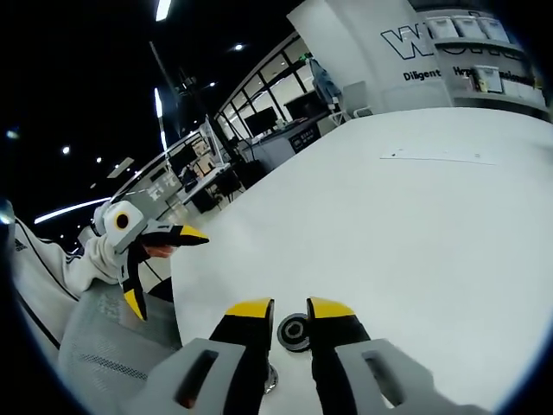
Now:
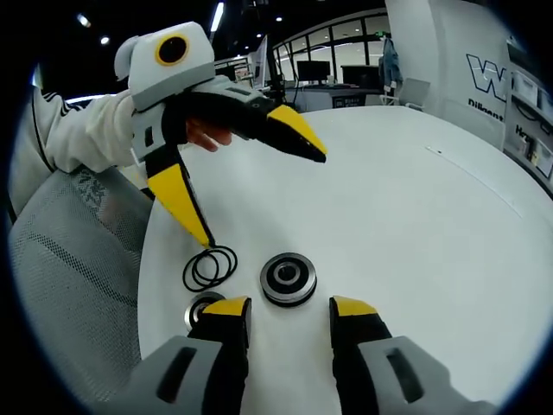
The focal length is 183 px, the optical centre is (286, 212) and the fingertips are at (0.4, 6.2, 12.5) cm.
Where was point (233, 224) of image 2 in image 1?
[237, 298]
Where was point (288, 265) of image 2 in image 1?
[293, 324]
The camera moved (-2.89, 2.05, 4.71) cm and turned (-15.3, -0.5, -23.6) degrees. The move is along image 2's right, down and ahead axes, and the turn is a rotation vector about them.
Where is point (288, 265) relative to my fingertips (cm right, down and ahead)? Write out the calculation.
Same point in image 1: (293, 324)
Lens distortion: too large to triangulate
Estimated depth ≈ 13.2 cm
Right of the camera ≈ 0.1 cm
Down from the camera ≈ 4.0 cm
Offset = (right, down, depth) - fingertips = (0.1, 4.0, 13.2) - (0.4, 6.2, 12.5) = (-0.3, -2.2, 0.7) cm
Between the fingers? no
